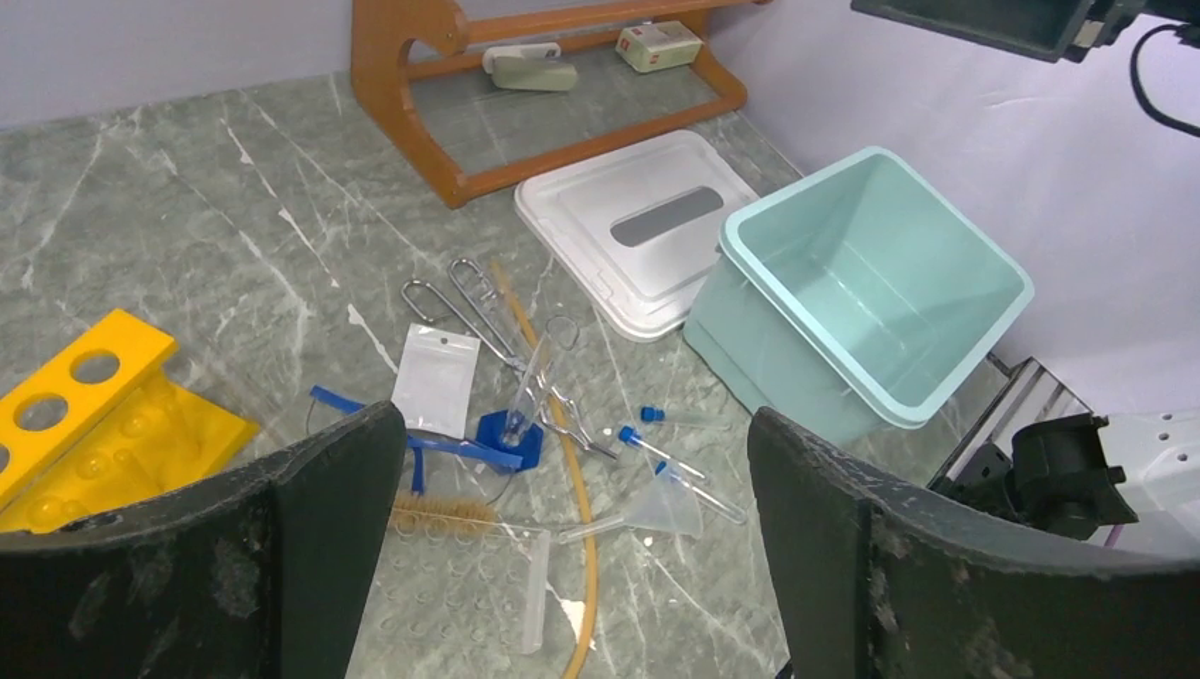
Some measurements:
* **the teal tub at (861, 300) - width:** 21.2 centimetres.
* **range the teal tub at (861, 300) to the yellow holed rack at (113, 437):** 69.4 centimetres.
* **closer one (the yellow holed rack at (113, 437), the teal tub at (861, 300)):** The yellow holed rack.
